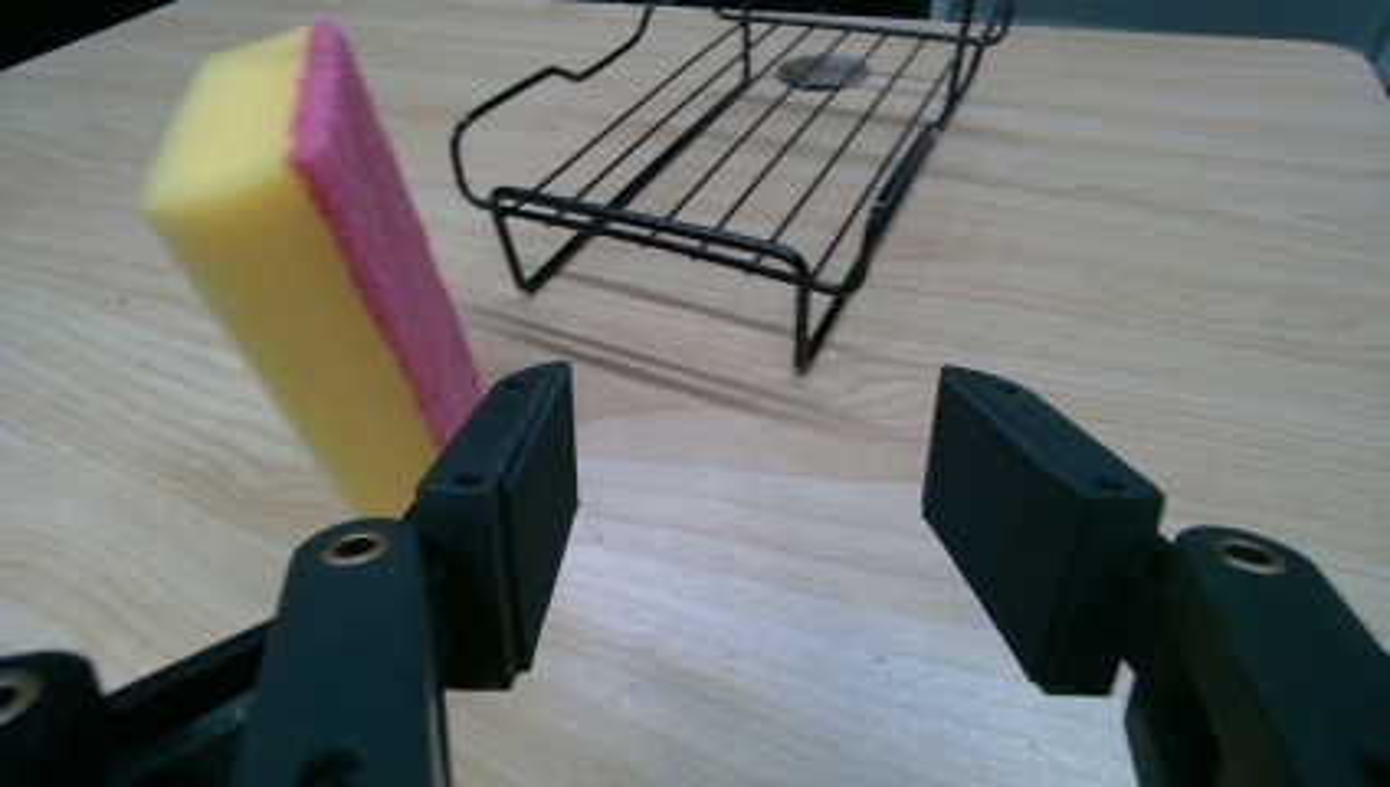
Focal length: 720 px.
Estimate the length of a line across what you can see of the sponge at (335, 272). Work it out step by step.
Physical size ≈ 4.3 cm
Edges: (219, 320), (423, 237)
Size in the image = √((423 - 219)² + (320 - 237)²) = 220 px
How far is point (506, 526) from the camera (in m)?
0.072
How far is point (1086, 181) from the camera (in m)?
0.285
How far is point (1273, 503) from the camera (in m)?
0.177
